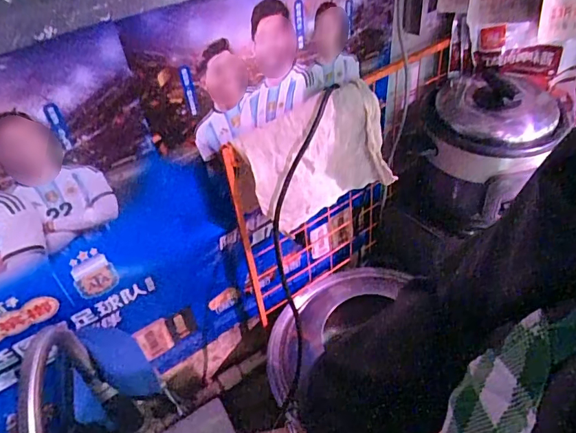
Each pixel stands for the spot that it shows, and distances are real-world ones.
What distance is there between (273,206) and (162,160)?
161mm

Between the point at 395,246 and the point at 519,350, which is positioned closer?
the point at 519,350

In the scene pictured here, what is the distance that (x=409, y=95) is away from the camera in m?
0.768

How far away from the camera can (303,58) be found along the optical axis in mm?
620

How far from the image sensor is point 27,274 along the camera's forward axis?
0.543 m

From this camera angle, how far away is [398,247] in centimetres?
84.9

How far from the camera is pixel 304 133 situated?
62.1 cm

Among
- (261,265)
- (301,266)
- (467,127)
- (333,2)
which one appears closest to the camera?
(333,2)

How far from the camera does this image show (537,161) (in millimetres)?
671

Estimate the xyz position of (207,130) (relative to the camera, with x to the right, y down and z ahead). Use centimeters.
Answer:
(-10.4, -11.1, 59.6)

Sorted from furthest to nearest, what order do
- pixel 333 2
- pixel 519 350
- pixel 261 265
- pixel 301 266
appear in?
1. pixel 301 266
2. pixel 261 265
3. pixel 333 2
4. pixel 519 350

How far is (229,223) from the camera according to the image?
0.693 meters

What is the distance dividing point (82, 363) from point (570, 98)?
2.728ft

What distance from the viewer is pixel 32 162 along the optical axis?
49.2 centimetres

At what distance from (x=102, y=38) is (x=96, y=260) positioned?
270 mm

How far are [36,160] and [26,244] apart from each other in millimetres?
103

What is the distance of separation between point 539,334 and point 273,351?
590mm

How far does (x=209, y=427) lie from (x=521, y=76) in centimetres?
79.6

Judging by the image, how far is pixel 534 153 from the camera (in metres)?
0.654

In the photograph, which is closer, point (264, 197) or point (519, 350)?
point (519, 350)

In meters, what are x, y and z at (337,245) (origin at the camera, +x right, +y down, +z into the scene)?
(0.097, 0.057, 0.908)

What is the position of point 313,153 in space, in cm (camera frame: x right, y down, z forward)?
(3.7, -9.0, 66.3)

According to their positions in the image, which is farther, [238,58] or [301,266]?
[301,266]
